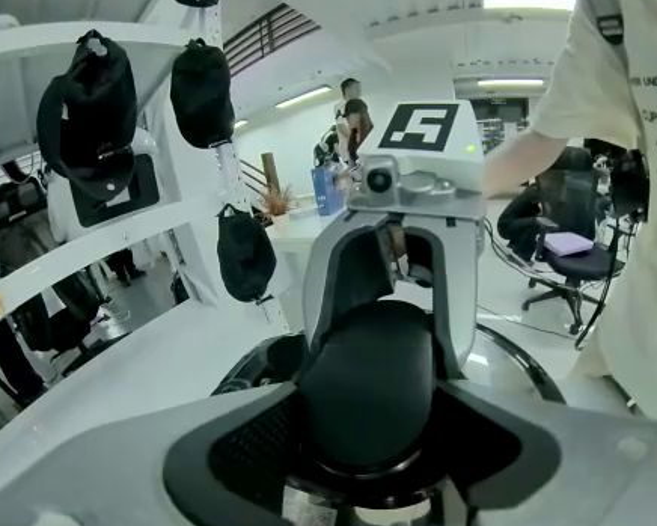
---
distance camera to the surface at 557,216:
1.099m
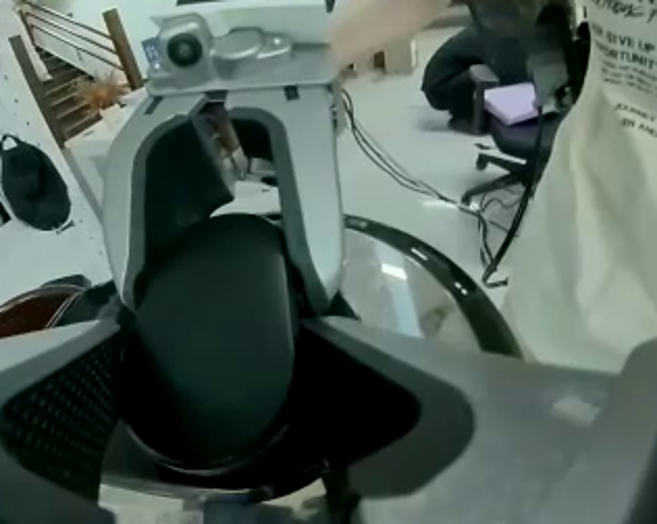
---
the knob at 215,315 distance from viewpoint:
0.089m
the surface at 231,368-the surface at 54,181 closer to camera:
the surface at 231,368
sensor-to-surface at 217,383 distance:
0.100m
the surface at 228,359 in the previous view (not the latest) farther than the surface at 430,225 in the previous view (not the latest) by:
0.498m
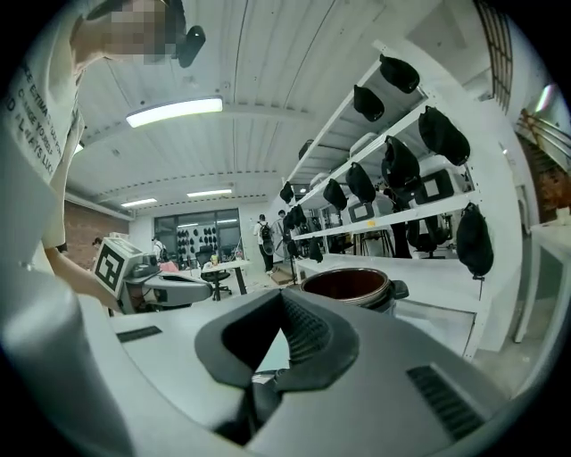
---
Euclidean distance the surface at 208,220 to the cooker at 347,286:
5.038m
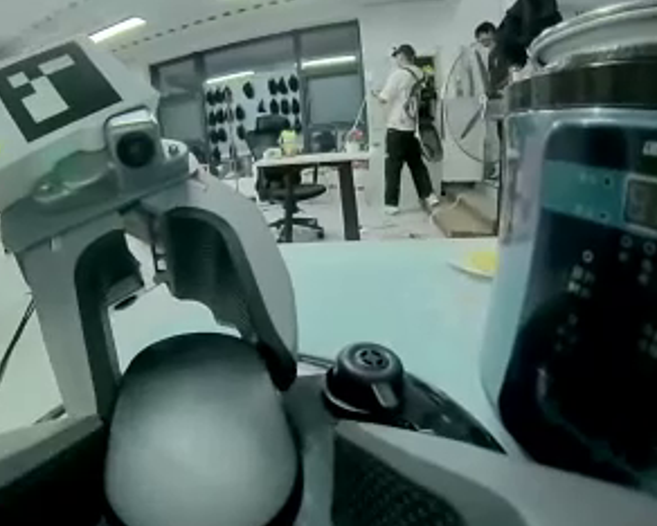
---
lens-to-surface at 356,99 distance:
4.626m
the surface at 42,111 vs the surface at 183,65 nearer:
the surface at 42,111
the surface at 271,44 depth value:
4.420m
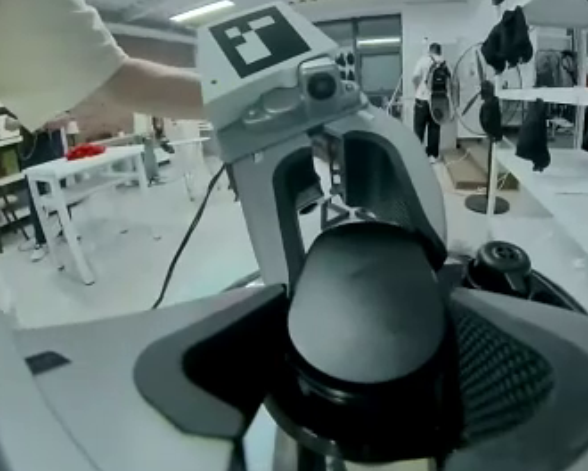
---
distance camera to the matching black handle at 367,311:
0.088m
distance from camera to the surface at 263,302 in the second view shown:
0.092m
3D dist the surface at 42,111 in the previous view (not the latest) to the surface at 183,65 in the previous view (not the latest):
5.701m
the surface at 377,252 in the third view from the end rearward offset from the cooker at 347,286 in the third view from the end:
2.641m
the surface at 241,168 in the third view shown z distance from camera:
3.172m
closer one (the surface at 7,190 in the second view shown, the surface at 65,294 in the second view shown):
the surface at 65,294 in the second view shown
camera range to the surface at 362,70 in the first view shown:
3.394m
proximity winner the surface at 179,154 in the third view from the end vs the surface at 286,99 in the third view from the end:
the surface at 286,99 in the third view from the end
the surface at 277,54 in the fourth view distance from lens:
4.468m
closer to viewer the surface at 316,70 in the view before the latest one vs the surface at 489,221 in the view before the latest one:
the surface at 489,221 in the view before the latest one
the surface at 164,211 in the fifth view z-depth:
2.959m
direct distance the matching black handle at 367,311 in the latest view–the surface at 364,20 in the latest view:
5.137m
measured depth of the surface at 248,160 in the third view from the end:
2.915m
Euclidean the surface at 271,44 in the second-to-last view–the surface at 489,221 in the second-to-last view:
3.775m
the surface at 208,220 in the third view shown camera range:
4.506m
